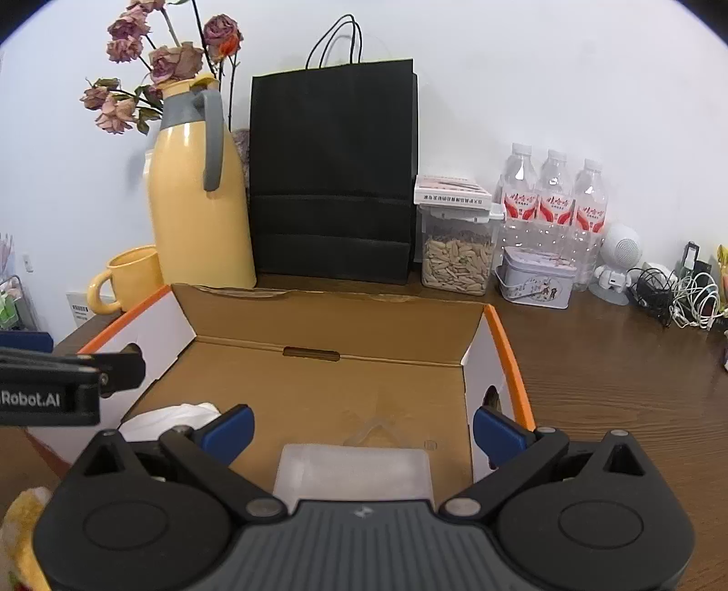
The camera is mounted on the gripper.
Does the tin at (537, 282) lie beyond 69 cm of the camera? no
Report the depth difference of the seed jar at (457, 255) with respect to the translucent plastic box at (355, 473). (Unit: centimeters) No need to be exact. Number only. 28
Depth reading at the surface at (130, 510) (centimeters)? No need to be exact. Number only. 5
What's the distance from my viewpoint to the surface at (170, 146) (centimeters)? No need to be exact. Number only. 33
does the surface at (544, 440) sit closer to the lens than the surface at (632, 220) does yes
